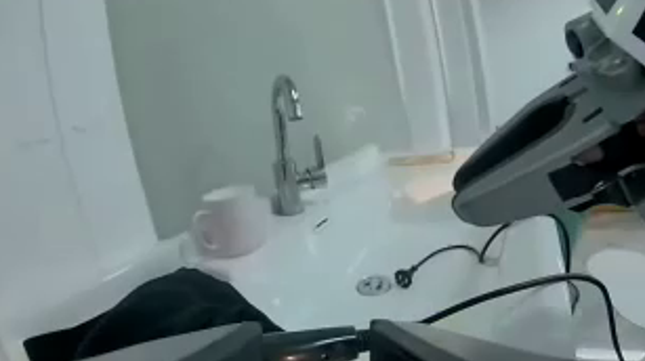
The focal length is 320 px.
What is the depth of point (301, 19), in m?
1.011
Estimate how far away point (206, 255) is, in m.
0.462
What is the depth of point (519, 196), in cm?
14.5
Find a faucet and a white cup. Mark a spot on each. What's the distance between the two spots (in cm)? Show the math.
Faucet: pixel (286, 204), depth ~ 61.7 cm
White cup: pixel (232, 223), depth ~ 45.8 cm
Offset in the image plane ~ 7.0 cm
Depth offset = 61.7 - 45.8 = 15.9 cm
Distance = sqrt(offset in the image plane**2 + depth offset**2) = sqrt(7.0**2 + 15.9**2) = 17.4 cm
